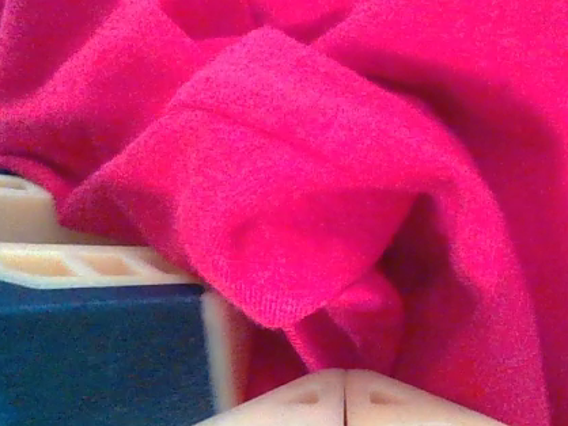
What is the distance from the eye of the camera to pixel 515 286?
0.08 meters

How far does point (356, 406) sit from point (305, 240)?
2.5cm

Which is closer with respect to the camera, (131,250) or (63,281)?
(63,281)

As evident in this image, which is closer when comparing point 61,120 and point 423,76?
point 423,76

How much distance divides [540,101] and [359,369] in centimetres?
5.2

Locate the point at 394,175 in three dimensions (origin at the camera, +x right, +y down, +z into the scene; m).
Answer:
(0.016, -0.005, 0.077)

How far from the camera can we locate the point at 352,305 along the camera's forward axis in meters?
0.08

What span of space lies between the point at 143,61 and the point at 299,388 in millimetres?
74

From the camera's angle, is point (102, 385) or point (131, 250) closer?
point (102, 385)

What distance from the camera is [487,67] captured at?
8.1 centimetres

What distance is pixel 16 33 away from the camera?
12.6 cm

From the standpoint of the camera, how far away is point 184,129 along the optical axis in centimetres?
9.2

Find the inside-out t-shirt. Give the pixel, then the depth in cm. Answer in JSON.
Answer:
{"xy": [353, 109], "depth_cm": 8.0}

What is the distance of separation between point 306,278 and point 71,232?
67 mm

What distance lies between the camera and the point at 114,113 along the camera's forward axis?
0.381 feet

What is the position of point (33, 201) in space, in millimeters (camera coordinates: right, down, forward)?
(-54, -3, 121)

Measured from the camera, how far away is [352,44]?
3.56 inches

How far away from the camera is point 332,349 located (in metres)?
0.09
